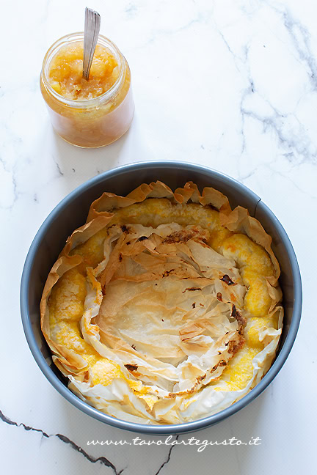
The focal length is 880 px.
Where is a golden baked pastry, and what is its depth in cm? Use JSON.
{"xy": [164, 305], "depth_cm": 76.8}
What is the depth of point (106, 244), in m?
0.762
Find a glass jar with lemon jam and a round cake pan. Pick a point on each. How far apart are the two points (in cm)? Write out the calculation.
Glass jar with lemon jam: at (85, 97), depth ≈ 75.7 cm
Round cake pan: at (77, 218), depth ≈ 76.2 cm
Difference across the image ≈ 10.4 cm
Depth difference = 76.2 − 75.7 = 0.5 cm
Straight-line distance = √(difference across the image² + depth difference²) = √(10.4² + 0.5²) = 10.4 cm
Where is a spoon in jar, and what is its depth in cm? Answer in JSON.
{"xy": [89, 39], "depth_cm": 74.2}
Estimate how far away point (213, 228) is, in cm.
76.6
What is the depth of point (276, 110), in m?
0.815
